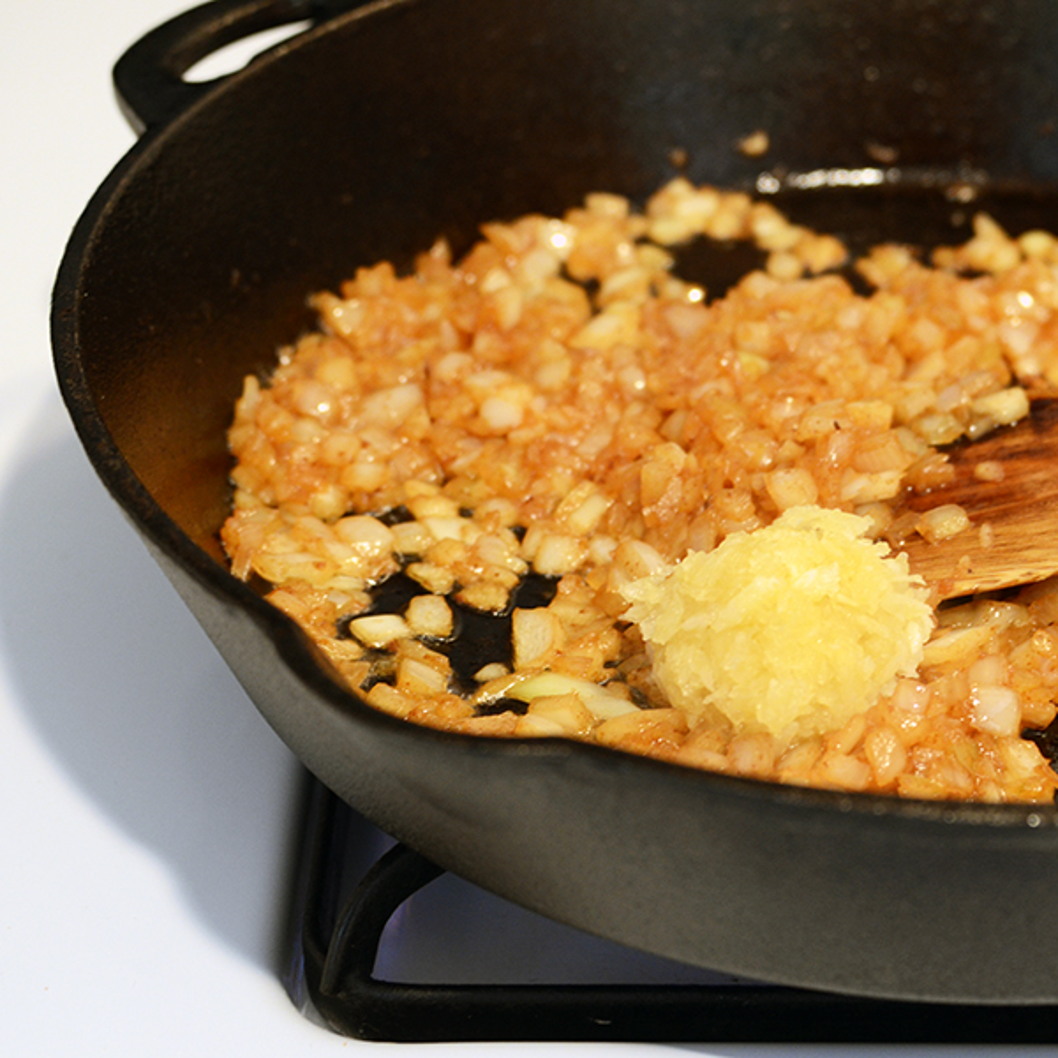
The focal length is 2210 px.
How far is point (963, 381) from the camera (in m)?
0.436
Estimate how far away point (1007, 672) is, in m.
0.379
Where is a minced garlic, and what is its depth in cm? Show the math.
Location: (783, 623)
Edges: (649, 640), (931, 609)
Apparent size = sqrt((931 - 649)^2 + (640 - 609)^2) = 284 px
Real size ≈ 4.6 cm
Distance from the camera = focal length * real size / apparent size = 2210 * 4.6 / 284 = 35.8 cm
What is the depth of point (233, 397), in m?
0.443
